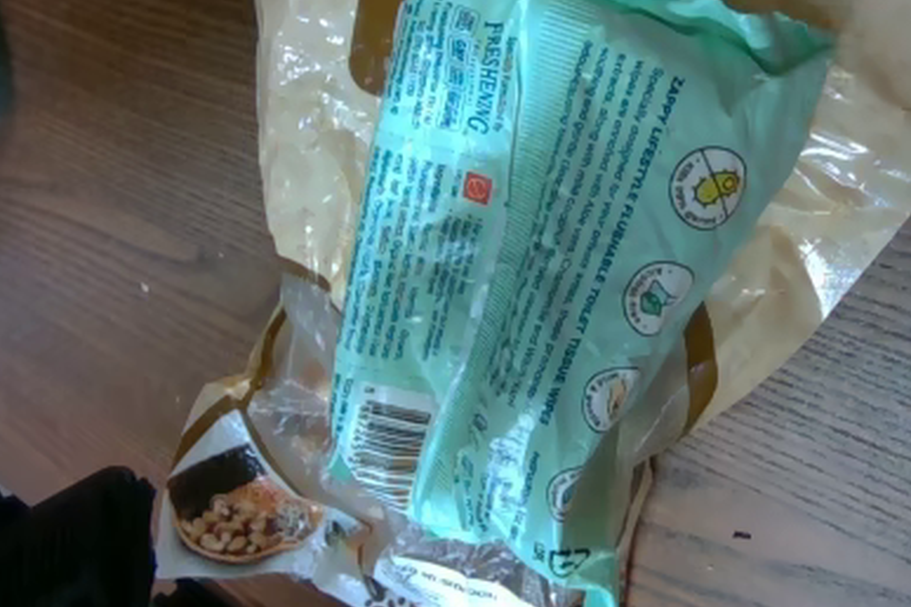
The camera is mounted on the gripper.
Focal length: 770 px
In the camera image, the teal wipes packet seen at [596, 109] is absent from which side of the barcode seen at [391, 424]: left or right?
left
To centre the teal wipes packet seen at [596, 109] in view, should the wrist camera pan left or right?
right
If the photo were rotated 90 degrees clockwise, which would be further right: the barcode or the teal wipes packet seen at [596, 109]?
the teal wipes packet
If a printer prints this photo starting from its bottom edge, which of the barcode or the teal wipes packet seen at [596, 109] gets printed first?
the barcode
